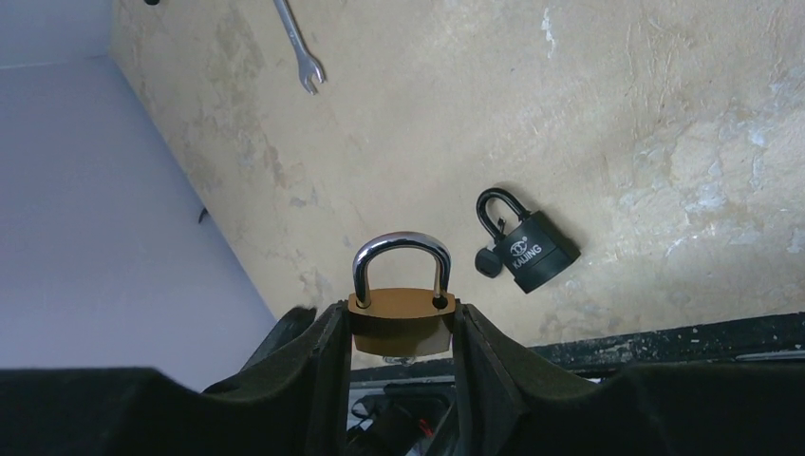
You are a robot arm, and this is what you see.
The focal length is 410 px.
- If the silver shackle at (403, 239) and the black padlock at (534, 251) were slid sideways until both sat on one line of sight from the camera, which would block the view of the other, the black padlock at (534, 251) or the silver shackle at (403, 239)?
- the silver shackle
- If the black padlock at (534, 251) were moved to exactly where the silver shackle at (403, 239) is, would it look bigger in the photo?
- yes
- If the silver shackle at (403, 239) were shoved sideways into the black padlock at (534, 251), which side of the silver shackle at (403, 239) would take the hit, right or left, as the camera sees it?
- right
- To drag a selection box from the center of the wrench at (311, 70) to the center of the brass padlock at (401, 317) in top-origin pixel coordinates, would the y displacement be negative or positive?
- positive
- If I pad the canvas so the black padlock at (534, 251) ends up centred, which side needs no padding, right or left?
- left
- If you pan a magnifier downward starting at the photo's top edge, which of the silver shackle at (403, 239) or the brass padlock at (401, 317) does it pass over first?
- the silver shackle
